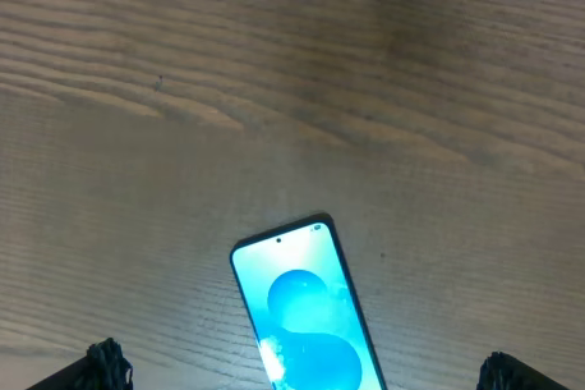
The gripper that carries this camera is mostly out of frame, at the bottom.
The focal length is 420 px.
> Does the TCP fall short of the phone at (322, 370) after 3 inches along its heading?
yes
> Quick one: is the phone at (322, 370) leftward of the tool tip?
no
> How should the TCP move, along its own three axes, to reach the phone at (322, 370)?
right by 0.6 inches, down by 5.7 inches, forward by 5.8 inches
